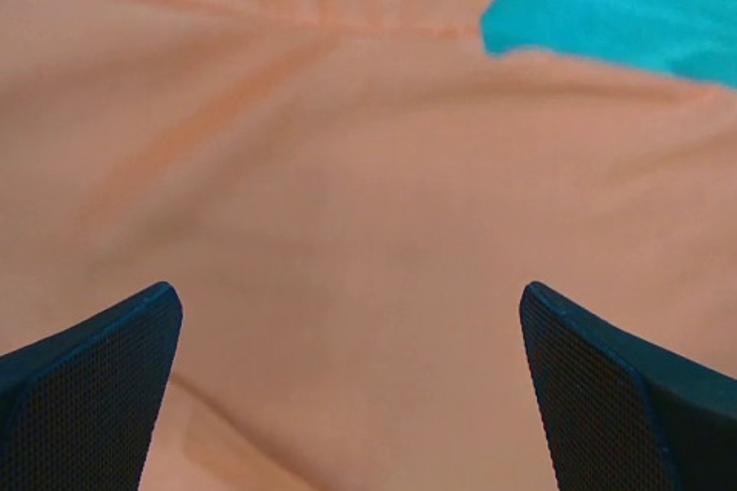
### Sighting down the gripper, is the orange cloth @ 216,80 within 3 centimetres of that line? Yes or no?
No.

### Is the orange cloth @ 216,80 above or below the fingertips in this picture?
Above.

